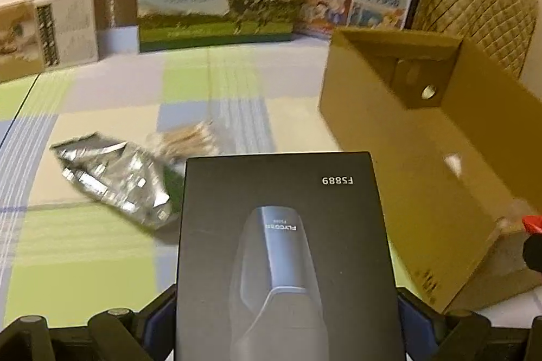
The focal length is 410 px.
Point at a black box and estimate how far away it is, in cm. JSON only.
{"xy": [287, 295], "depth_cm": 12.8}
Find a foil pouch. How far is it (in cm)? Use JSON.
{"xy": [115, 172], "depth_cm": 37.4}
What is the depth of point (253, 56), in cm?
63.2
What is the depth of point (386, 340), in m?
0.122
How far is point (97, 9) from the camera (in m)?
1.278
